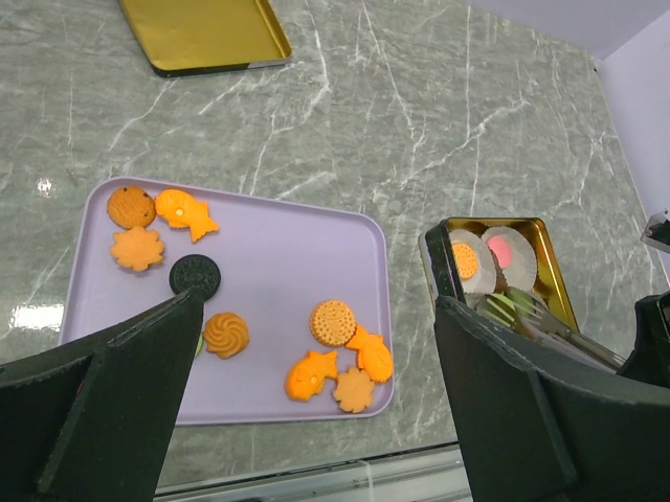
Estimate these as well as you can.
[request] Should the gripper head right in the camera's view if it wants to get sideways closer to the orange cookie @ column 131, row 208?
[reply] no
[request] Which direction, right or left, do you sweep the orange cookie to get it closer to the gripper, as the camera sees it?
[reply] right
